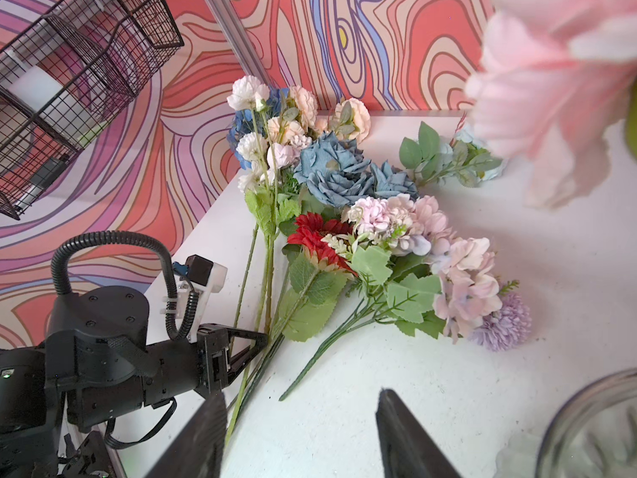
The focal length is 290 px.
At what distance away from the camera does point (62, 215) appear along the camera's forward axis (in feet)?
1.673

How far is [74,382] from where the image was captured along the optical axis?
0.696 ft

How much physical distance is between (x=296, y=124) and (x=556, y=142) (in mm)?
492

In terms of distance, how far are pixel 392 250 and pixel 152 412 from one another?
42.9cm

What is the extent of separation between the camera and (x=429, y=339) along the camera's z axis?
0.329 m

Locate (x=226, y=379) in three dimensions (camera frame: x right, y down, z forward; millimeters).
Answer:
(-106, 149, 316)

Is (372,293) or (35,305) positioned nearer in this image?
(372,293)

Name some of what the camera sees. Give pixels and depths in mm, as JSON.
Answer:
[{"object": "pink bloom", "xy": [549, 99], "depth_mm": 60}, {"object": "vase", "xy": [616, 434], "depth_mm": 104}]

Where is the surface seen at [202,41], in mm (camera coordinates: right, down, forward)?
(-260, -410, 623)

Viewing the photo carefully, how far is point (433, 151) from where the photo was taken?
1.298 ft

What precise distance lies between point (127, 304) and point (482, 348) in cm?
34.6

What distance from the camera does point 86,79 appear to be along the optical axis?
18.65 inches

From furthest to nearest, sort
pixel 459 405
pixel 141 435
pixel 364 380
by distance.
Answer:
pixel 141 435 → pixel 364 380 → pixel 459 405

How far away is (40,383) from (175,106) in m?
0.558

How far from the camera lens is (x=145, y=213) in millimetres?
618

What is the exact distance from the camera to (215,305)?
489mm

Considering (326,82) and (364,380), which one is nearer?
(364,380)

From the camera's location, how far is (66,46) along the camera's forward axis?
0.441 metres
